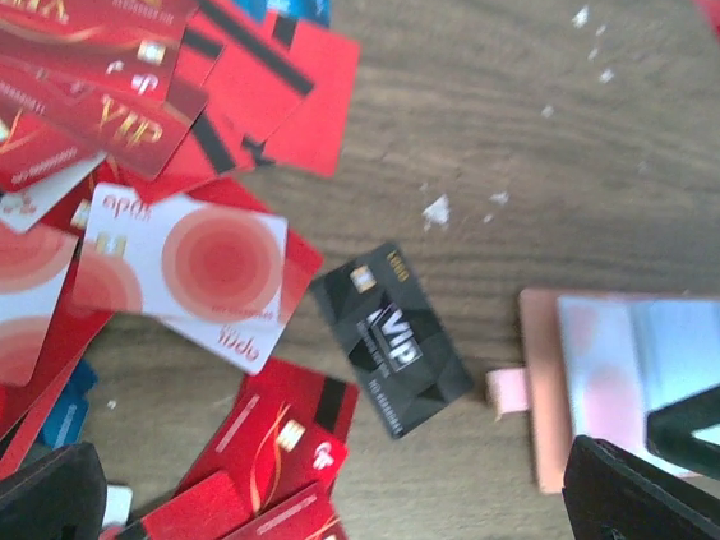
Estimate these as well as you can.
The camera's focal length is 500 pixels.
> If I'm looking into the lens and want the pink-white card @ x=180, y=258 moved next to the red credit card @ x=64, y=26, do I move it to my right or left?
right
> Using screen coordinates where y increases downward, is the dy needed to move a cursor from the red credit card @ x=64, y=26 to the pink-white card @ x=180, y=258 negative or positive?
positive
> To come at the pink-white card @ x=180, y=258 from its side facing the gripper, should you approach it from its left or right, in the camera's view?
right
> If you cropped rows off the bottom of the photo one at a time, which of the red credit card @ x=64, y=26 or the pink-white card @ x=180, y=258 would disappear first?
the pink-white card
